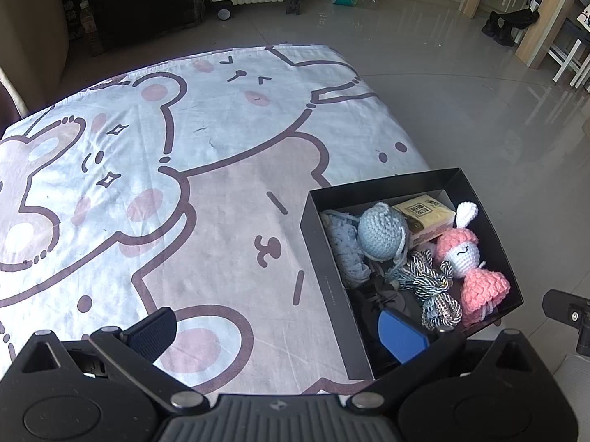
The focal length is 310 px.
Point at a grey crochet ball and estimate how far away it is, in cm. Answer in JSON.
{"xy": [381, 225], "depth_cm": 27.1}
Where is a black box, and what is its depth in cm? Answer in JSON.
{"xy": [365, 359], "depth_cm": 22.2}
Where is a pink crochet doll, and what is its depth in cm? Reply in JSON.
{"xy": [484, 288], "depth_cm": 25.5}
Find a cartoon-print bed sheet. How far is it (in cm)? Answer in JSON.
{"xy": [160, 186], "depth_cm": 35.8}
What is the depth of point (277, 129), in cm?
40.9
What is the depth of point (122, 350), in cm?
7.4
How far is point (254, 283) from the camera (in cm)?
31.2
